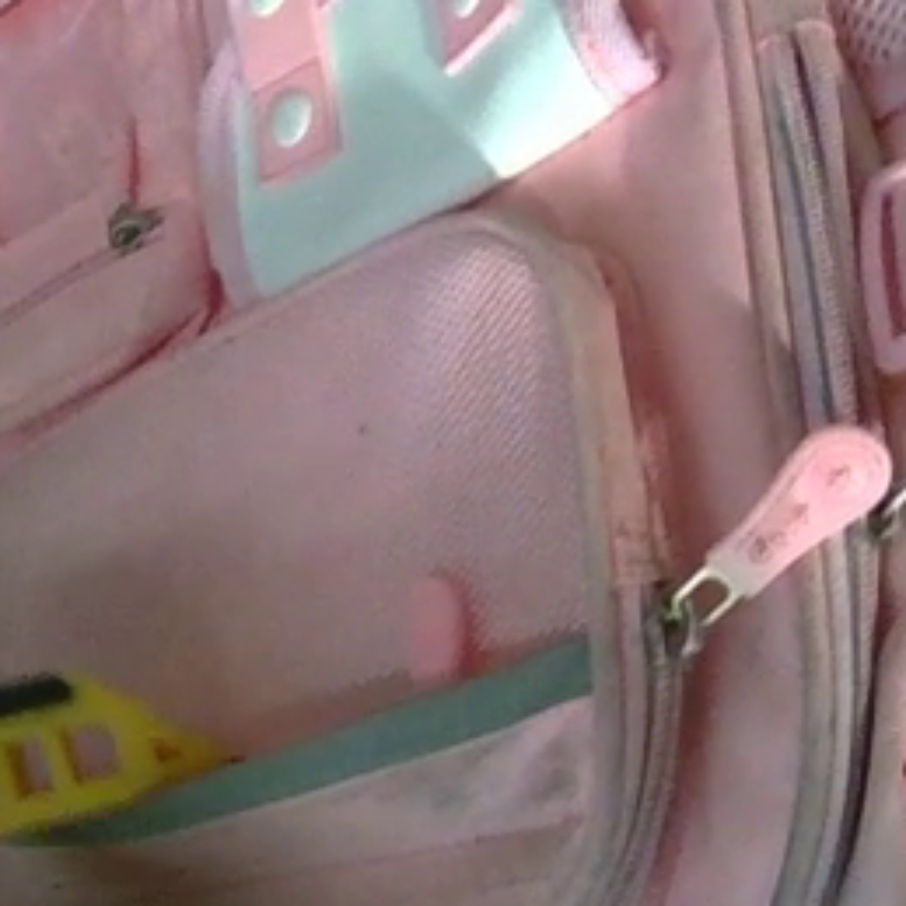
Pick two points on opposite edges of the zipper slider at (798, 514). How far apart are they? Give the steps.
Real size ≈ 4.3 cm
Endpoints: (670, 643), (875, 437)
Size in the image = √((875 - 670)² + (643 - 437)²) = 291 px
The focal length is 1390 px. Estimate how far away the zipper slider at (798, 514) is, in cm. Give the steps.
Distance from the camera = focal length · real size / size in the image = 1390 · 4.3 / 291 = 20.5 cm
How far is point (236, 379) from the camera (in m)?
0.298
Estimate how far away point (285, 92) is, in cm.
31.2
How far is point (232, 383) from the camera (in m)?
0.299
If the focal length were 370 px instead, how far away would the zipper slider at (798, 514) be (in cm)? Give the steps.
Distance from the camera = focal length · real size / size in the image = 370 · 4.3 / 291 = 5.5 cm
